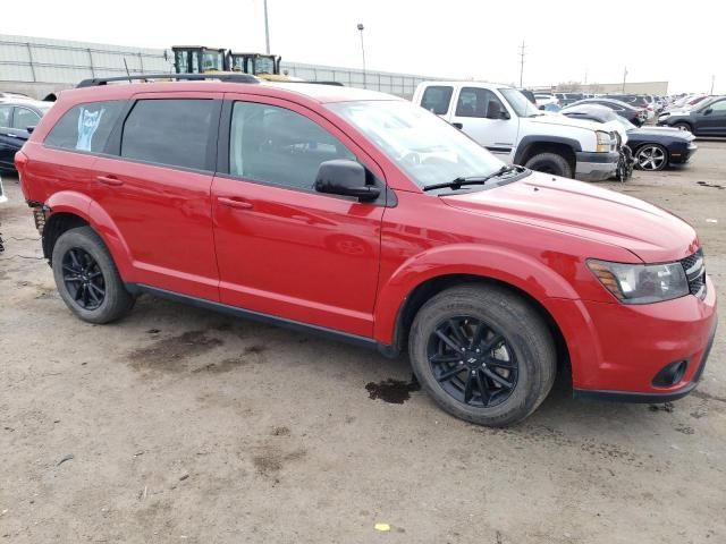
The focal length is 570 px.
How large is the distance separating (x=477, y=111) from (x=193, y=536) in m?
8.98

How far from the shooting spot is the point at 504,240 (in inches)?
114

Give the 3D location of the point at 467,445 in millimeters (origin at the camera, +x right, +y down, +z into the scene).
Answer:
(556, 923, 3047)

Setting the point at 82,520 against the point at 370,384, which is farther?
the point at 370,384

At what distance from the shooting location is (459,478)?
2.79 meters

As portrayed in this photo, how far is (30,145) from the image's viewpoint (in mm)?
4590

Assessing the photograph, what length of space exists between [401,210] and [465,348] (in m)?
0.84

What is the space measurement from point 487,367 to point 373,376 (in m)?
0.93

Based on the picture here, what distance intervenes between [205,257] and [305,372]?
1016 mm

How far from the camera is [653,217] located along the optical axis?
128 inches

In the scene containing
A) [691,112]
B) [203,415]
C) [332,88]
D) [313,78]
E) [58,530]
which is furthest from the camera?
[313,78]

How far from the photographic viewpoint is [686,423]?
326 cm

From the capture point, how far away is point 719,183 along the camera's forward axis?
12.3 m

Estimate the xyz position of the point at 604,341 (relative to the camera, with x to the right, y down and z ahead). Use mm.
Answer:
(1167, 338, 2783)

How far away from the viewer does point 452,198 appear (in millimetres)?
3127

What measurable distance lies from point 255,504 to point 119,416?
1.19m

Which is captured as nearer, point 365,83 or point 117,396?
point 117,396

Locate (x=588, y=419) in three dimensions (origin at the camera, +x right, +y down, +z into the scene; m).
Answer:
(1.29, 0.85, 3.29)

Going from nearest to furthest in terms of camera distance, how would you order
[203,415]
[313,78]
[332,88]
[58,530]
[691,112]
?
[58,530] → [203,415] → [332,88] → [691,112] → [313,78]

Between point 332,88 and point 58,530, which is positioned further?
point 332,88

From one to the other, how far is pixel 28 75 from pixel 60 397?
1343 inches

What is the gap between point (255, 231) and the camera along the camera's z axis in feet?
11.7

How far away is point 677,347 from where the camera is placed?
2.76 meters
